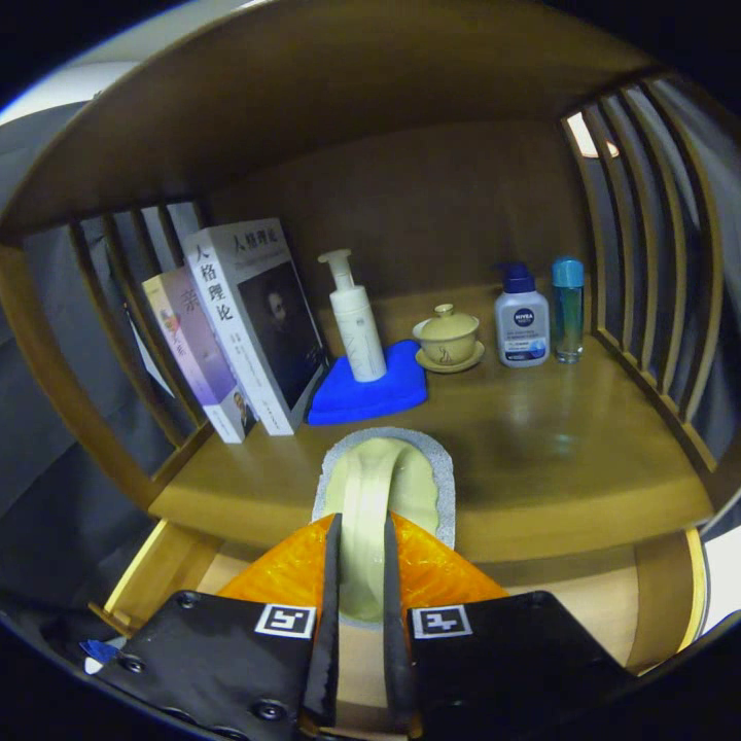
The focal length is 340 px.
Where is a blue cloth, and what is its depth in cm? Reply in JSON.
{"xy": [346, 402], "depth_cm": 36.7}
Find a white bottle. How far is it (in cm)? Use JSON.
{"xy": [520, 307], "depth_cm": 33.4}
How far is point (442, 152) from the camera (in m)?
0.320
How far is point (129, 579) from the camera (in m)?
0.217
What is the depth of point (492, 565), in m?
0.184
